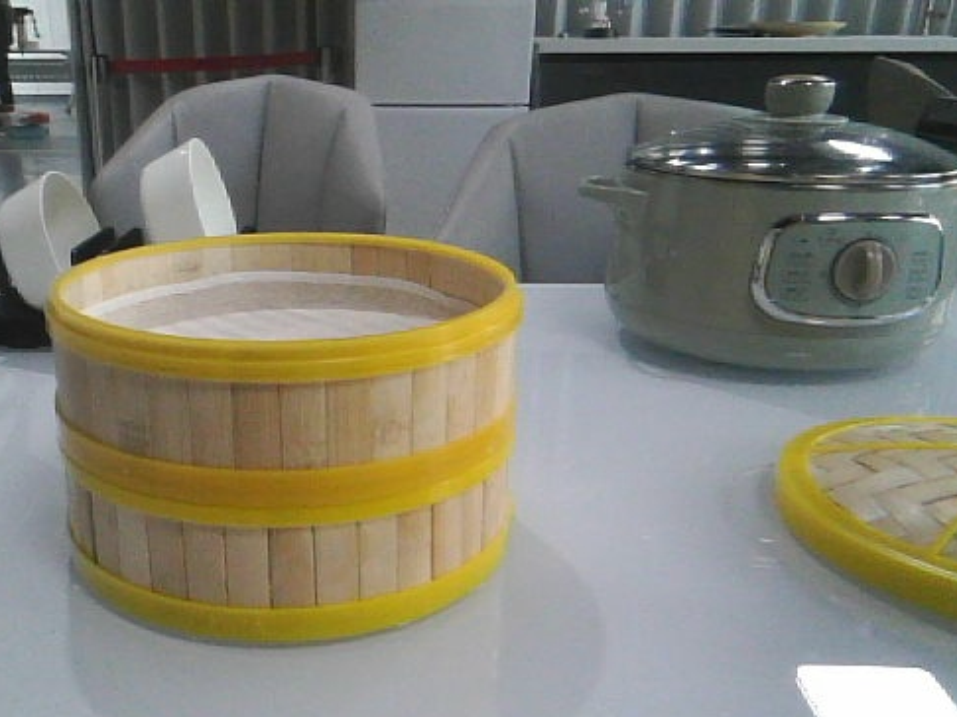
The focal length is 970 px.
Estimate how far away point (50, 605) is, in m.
0.43
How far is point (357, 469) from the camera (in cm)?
37.9
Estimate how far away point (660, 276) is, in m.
0.69
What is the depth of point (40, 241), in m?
0.73
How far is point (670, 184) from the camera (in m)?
0.68
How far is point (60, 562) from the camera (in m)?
0.47
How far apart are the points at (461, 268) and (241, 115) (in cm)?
120.5
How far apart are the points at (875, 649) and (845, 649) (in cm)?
1.2
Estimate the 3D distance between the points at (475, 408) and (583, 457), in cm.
19.2
